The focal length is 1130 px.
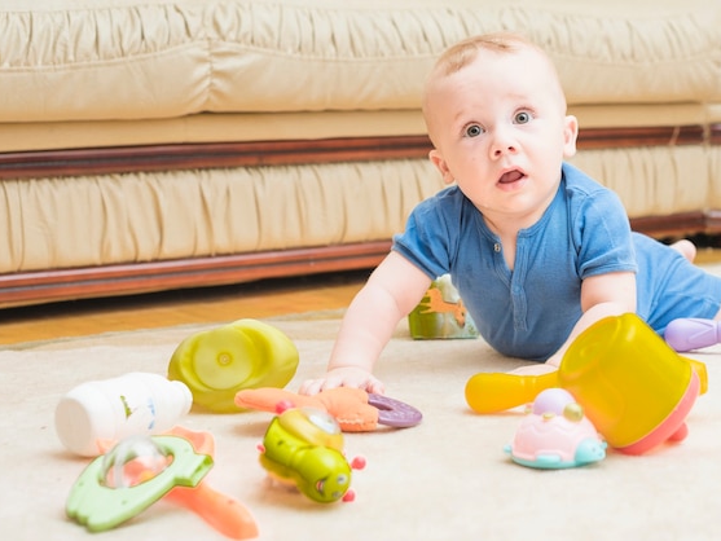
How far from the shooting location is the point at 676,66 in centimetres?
219

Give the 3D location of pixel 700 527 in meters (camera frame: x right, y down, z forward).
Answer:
(0.22, 0.17, 0.73)

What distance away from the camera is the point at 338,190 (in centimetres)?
189

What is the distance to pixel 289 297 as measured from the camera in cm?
187

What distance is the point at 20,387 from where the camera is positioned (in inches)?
47.3

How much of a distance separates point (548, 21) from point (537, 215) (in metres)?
0.93

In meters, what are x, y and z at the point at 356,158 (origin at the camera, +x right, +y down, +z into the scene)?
(-0.01, -0.19, 1.92)

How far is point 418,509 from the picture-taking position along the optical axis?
30.7 inches

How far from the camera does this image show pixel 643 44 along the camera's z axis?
7.04 ft

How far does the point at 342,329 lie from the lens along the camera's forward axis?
120 cm

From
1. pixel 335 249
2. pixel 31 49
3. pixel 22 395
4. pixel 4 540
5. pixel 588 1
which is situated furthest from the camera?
pixel 588 1

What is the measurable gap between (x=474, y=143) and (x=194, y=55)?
675mm

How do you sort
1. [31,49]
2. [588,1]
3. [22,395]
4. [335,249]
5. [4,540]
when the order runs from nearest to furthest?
[4,540], [22,395], [31,49], [335,249], [588,1]

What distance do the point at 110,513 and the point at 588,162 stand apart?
1.56 metres

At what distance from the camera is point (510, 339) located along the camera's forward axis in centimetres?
130

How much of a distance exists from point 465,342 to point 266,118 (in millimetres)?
569

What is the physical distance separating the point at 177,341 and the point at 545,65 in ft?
1.96

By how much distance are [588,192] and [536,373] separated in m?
0.25

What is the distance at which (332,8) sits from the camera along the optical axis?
1.85m

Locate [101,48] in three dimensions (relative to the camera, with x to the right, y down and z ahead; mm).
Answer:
(-370, -318, 1620)

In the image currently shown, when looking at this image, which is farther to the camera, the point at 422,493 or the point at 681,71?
the point at 681,71

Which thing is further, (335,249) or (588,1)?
(588,1)

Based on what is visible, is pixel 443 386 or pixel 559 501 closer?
pixel 559 501
